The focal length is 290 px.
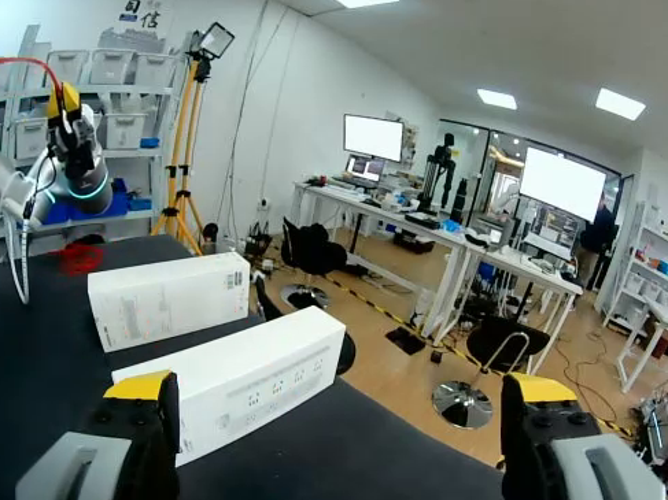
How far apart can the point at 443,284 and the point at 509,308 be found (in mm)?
1158

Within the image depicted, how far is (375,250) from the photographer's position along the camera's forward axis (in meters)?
3.625

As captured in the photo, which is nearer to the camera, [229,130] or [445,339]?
[445,339]

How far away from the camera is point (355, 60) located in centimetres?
320.7

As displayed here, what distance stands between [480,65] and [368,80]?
5.143ft

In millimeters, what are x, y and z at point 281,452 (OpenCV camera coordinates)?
(-61, 233, 269)

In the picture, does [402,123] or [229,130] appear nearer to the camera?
[402,123]

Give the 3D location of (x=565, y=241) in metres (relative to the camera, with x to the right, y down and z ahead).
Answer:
(1.592, -0.062, 1.521)

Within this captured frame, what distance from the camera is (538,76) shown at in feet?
7.304

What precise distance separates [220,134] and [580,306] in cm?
501.4

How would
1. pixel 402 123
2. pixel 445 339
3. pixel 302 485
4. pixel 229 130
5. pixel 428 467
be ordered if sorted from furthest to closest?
1. pixel 229 130
2. pixel 402 123
3. pixel 445 339
4. pixel 428 467
5. pixel 302 485

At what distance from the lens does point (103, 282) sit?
31.5 centimetres

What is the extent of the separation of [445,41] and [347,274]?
9.080ft

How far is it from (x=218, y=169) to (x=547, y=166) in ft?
8.896

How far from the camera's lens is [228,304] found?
0.475 m

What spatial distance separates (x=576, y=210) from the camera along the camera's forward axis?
1406mm

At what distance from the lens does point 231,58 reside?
2100 mm

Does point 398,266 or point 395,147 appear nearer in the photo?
point 395,147

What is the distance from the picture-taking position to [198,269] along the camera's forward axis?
1.387 feet

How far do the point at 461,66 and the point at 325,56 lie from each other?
1.757 metres

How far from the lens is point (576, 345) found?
6.509 feet

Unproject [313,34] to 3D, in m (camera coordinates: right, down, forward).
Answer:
(-0.247, -2.428, 2.597)

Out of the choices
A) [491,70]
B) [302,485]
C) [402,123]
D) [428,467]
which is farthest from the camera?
[491,70]
